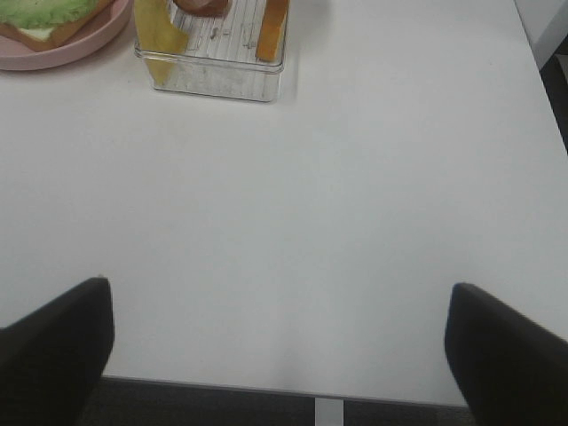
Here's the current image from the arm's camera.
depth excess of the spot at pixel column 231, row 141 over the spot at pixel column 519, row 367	12.3 inches.
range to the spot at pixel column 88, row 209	14.0 inches.
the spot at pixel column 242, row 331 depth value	12.5 inches.
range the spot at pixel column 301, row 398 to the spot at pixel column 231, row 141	8.7 inches.
